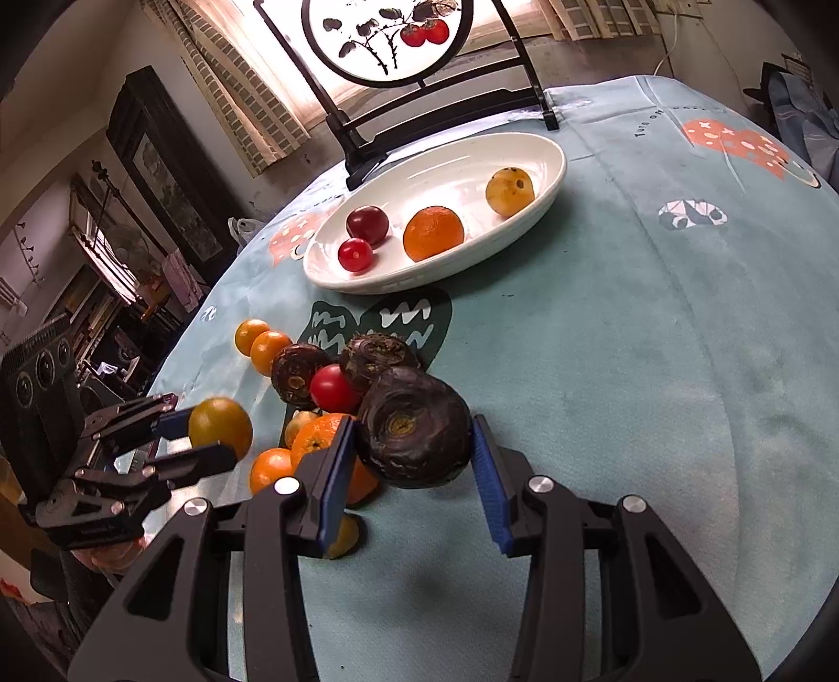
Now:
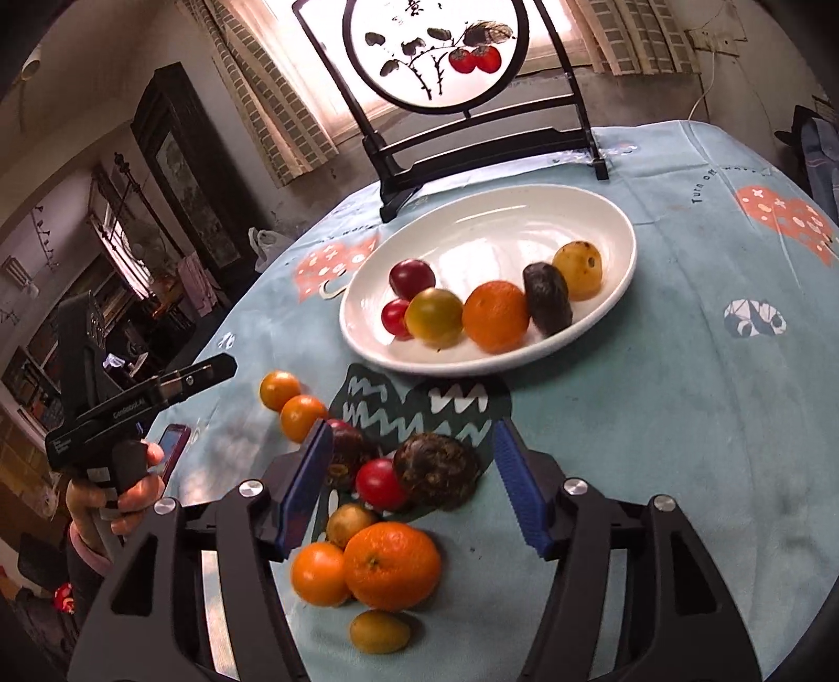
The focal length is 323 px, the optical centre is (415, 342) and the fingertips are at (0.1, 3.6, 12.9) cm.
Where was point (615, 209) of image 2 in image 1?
[549, 143]
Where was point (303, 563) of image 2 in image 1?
[259, 467]
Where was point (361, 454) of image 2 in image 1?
[315, 365]
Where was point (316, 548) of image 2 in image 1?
[272, 453]
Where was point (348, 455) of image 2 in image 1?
[304, 367]
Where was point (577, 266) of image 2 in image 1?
[505, 188]
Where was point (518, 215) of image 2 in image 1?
[465, 164]
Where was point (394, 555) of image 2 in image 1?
[334, 434]
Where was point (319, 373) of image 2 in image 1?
[287, 317]
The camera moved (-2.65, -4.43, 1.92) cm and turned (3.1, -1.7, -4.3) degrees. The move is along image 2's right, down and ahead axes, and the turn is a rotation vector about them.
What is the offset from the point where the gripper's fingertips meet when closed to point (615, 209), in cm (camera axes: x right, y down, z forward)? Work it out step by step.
Same point in image 1: (549, 143)
Lens distortion: too large to triangulate
Estimated depth ≈ 21.1 cm
Right of the camera ≈ 16.4 cm
Down from the camera ≈ -10.9 cm
Offset = (right, down, depth) - fingertips = (16.4, -10.9, 21.1) - (0.1, 3.6, 12.9) = (16.3, -14.5, 8.2) cm
Between the fingers? no
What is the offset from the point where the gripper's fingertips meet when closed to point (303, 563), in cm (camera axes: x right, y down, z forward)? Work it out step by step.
Same point in image 1: (259, 467)
Lens distortion: too large to triangulate
Estimated depth ≈ 12.8 cm
Right of the camera ≈ -5.6 cm
Down from the camera ≈ 11.1 cm
Offset = (right, down, depth) - fingertips = (-5.6, 11.1, 12.8) - (0.1, 3.6, 12.9) = (-5.7, 7.5, -0.1) cm
Between the fingers? no
